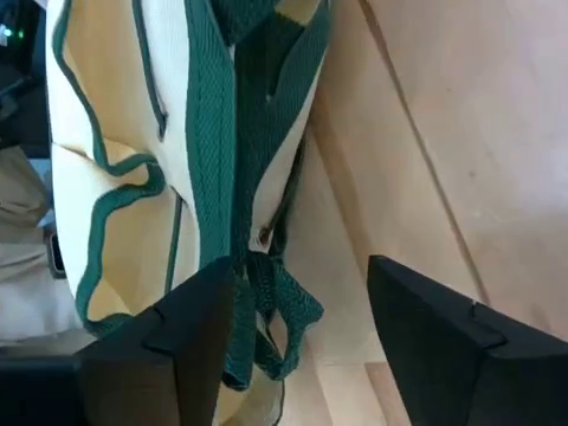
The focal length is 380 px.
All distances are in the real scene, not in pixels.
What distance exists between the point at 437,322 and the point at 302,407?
14.1cm

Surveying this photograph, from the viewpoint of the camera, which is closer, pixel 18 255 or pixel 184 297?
pixel 184 297

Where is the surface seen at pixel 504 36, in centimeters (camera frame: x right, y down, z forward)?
(6.4, -5.2, 11.3)

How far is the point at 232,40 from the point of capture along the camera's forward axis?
100mm

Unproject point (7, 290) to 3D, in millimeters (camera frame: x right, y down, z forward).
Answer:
(-523, 147, 706)

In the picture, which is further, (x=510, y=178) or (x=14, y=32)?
(x=14, y=32)

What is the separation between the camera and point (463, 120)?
0.123 m

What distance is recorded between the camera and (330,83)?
0.162 metres

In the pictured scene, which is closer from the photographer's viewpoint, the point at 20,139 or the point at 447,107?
the point at 447,107

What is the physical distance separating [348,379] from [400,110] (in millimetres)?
112

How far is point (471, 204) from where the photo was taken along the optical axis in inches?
4.85

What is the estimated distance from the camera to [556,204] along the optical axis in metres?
0.106

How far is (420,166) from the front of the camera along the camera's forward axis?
135 mm

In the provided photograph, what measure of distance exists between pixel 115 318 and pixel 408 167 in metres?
0.131

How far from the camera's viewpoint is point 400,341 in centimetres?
8.8

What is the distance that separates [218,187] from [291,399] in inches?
5.20

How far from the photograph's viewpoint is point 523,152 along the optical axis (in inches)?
4.39
